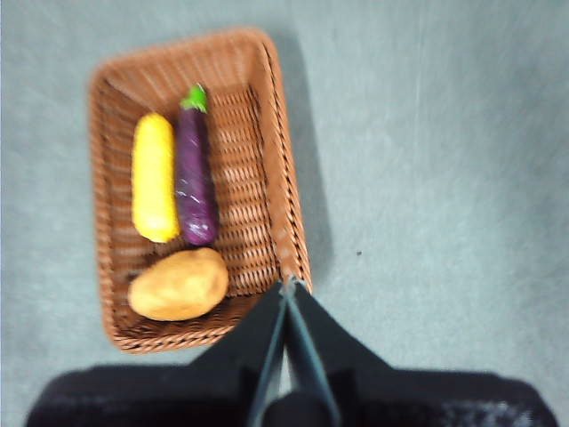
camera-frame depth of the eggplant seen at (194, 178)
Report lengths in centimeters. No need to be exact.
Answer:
38
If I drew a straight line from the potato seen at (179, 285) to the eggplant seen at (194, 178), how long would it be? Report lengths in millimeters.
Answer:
101
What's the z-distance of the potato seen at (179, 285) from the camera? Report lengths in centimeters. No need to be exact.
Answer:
34
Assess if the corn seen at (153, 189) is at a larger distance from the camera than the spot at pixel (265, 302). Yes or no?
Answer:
Yes.
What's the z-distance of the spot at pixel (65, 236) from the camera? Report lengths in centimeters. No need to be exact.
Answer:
44
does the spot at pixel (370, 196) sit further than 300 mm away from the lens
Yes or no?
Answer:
Yes.
